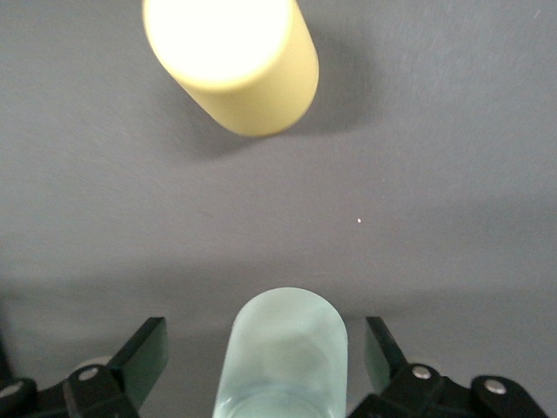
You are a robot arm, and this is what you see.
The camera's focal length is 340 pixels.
**Question:** What is the depth value of point column 160, row 353? Give it in cm.
**Answer:** 15 centimeters

**Question:** Tell me how far into the scene point column 248, row 90 sits, measured from the camera. Give it in cm.
**Answer:** 14 centimeters

**Question:** If I drew a straight line from point column 189, row 76 to point column 285, row 165, how long would it be? Give it in cm.
**Answer:** 9 centimeters

**Question:** What distance is point column 285, row 165 from the camera at? Give it in cm.
**Answer:** 21 centimeters

**Question:** What distance is point column 365, row 15 from the camera at? Give it in cm.
**Answer:** 20 centimeters

**Question:** please estimate depth for point column 189, row 76
Give it in cm.
**Answer:** 13 centimeters

**Question:** Point column 286, row 113 is how far from the camera? Give it in cm.
**Answer:** 19 centimeters

